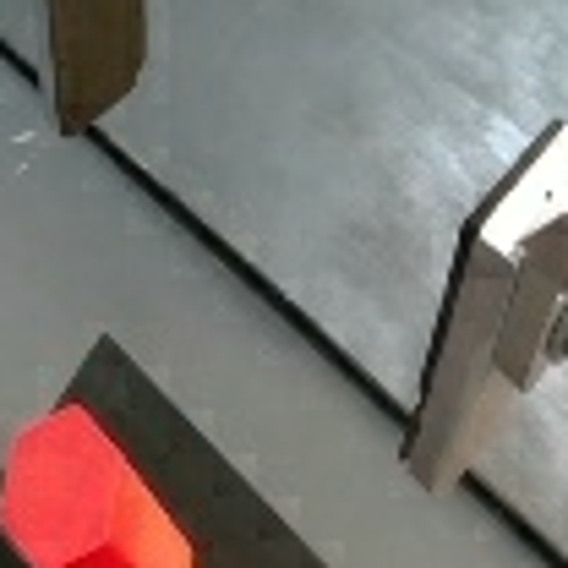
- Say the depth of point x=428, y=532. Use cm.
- ~33.4cm
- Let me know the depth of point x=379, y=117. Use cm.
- ~43.3cm
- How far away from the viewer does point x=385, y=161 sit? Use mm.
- ~424mm
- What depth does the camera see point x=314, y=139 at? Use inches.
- ~17.1in
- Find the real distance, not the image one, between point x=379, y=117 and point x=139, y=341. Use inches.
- ~6.3in
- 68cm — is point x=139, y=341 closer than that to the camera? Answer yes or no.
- yes
